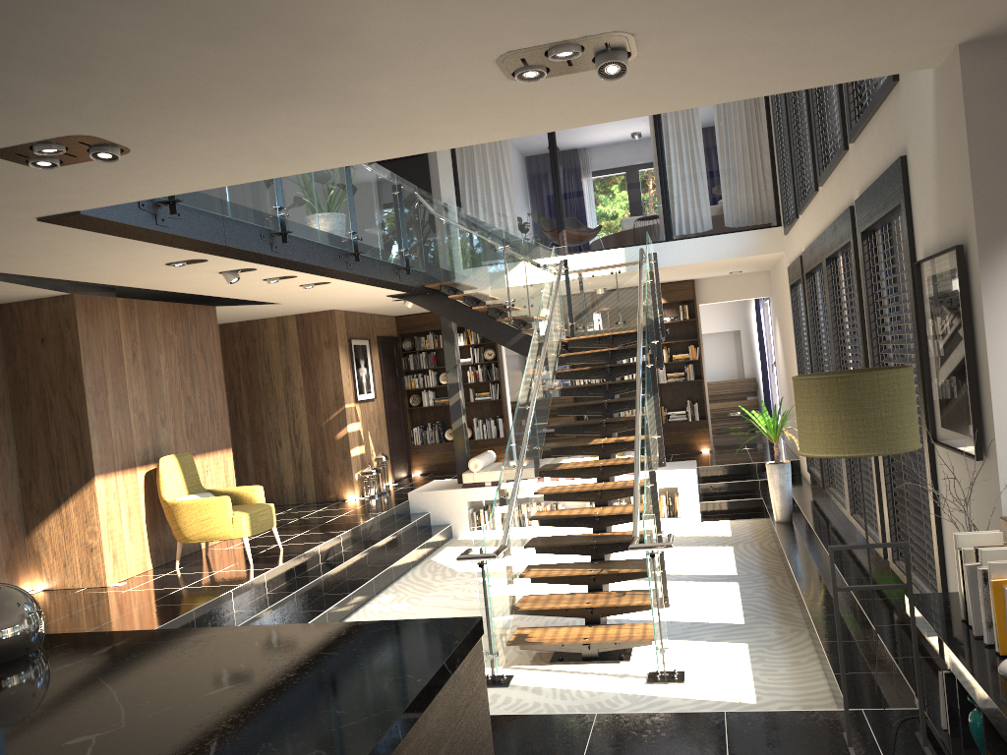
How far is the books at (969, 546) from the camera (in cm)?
319.6
